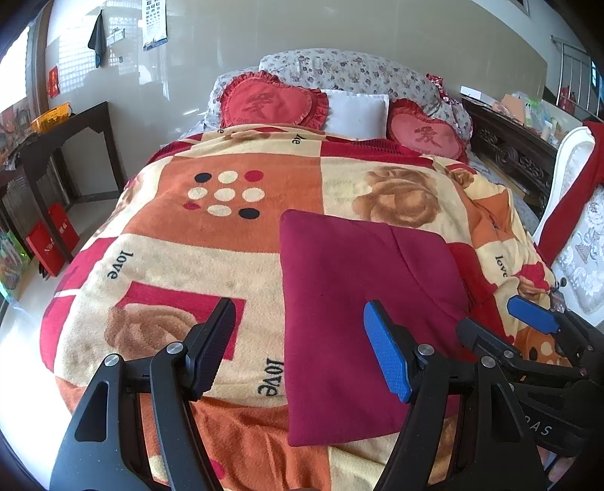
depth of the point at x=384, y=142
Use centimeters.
59 cm.
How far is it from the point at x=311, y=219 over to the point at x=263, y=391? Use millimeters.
204 mm.
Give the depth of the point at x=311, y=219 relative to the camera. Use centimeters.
29 cm.
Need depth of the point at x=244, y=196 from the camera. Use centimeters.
40 cm.
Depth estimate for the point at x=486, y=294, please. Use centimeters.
28 cm.
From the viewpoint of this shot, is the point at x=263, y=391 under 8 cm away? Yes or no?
No.
